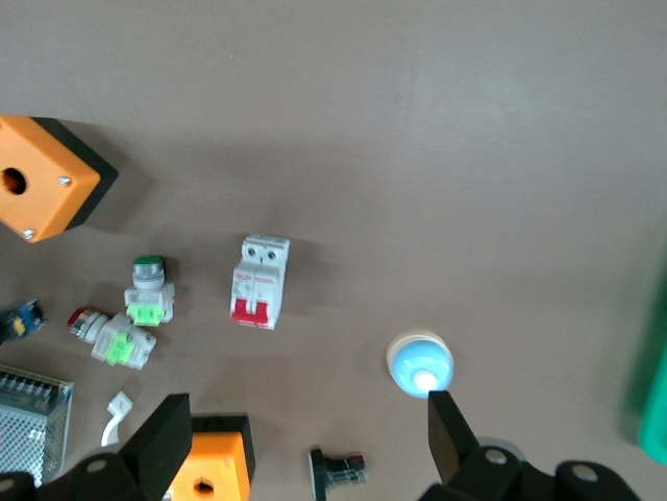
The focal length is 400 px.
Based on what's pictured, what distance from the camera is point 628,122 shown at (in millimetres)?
350

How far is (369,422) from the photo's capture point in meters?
0.450

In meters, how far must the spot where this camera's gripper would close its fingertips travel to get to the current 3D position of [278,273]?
0.193

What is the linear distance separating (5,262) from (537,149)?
1.749 feet

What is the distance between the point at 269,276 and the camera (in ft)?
1.114

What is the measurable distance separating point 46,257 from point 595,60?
0.546 meters

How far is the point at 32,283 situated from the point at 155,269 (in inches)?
5.89

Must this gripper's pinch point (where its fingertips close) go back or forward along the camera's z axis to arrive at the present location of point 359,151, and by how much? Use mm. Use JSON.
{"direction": "forward", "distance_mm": 202}

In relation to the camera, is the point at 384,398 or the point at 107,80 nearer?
the point at 107,80

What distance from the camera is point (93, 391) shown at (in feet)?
1.489

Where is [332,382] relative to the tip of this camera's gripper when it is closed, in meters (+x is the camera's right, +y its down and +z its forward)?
(0.008, 0.081, 0.273)

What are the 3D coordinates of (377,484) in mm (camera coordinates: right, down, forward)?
(50, 276, 476)

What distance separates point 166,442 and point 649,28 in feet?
1.452

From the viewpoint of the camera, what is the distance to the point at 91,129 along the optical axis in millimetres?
369

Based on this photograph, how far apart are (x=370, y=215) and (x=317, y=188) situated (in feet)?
0.184

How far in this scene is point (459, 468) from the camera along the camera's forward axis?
11.0cm

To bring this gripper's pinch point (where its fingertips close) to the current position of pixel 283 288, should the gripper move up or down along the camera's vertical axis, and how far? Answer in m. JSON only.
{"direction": "up", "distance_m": 0.023}

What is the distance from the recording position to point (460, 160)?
1.195 feet

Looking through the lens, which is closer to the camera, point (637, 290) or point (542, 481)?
point (542, 481)

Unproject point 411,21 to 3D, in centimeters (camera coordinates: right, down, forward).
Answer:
(6.3, -19.2, 33.3)

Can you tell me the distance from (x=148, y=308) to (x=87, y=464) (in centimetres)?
30.8

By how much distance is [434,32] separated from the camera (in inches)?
13.18

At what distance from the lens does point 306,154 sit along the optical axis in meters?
0.368

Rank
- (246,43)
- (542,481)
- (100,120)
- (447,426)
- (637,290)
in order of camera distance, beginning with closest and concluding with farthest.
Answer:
(542,481) < (447,426) < (246,43) < (100,120) < (637,290)

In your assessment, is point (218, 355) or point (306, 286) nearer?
point (306, 286)

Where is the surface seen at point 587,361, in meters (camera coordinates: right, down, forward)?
(0.263, 0.114, 0.418)

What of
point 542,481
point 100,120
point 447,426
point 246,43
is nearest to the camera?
point 542,481
